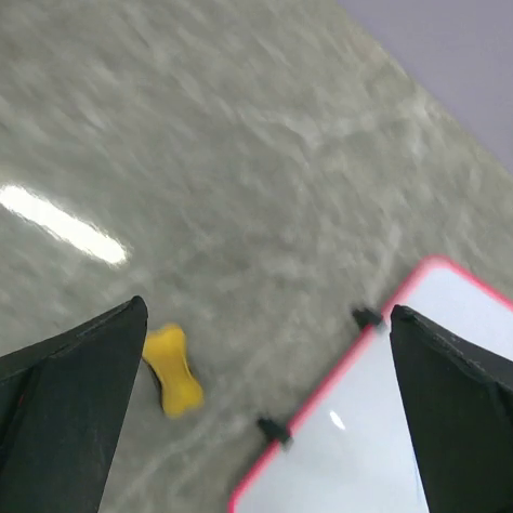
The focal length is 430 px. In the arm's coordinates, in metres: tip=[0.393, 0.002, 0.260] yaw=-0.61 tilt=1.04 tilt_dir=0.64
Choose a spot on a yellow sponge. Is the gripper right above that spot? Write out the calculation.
Yellow sponge: pixel (163, 352)
Where the gripper would land: (145, 301)
Gap right in the picture ≈ 0.013 m
Gap up in the picture ≈ -0.042 m
Picture right, in the arm's axes = (cos(yaw), sin(yaw)) = (cos(-0.61), sin(-0.61)) = (0.820, -0.573)
Picture up, in the arm's axes = (-sin(yaw), cos(yaw)) = (0.573, 0.820)
Move = gap right * picture right + gap up * picture up = 0.013 * (0.820, -0.573) + (-0.042) * (0.573, 0.820) = (-0.013, -0.042) m
Target = tip + move = (0.393, 0.002) + (-0.013, -0.042) = (0.380, -0.040) m
Distance to move = sqrt((-0.013)^2 + (-0.042)^2) = 0.044 m
Lined up (within 0.02 m)? 0.044 >= 0.02, so no
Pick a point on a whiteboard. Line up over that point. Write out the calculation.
Whiteboard: pixel (349, 468)
Where the gripper would land: (145, 301)
Gap right in the picture ≈ 0.168 m
Gap up in the picture ≈ -0.148 m
Picture right, in the arm's axes = (cos(yaw), sin(yaw)) = (cos(-0.61), sin(-0.61)) = (0.820, -0.573)
Picture up, in the arm's axes = (-sin(yaw), cos(yaw)) = (0.573, 0.820)
Move = gap right * picture right + gap up * picture up = 0.168 * (0.820, -0.573) + (-0.148) * (0.573, 0.820) = (0.053, -0.218) m
Target = tip + move = (0.393, 0.002) + (0.053, -0.218) = (0.446, -0.216) m
Distance to move = sqrt(0.053^2 + (-0.218)^2) = 0.224 m
Lined up before moving (within 0.02 m)? 0.224 >= 0.02, so no
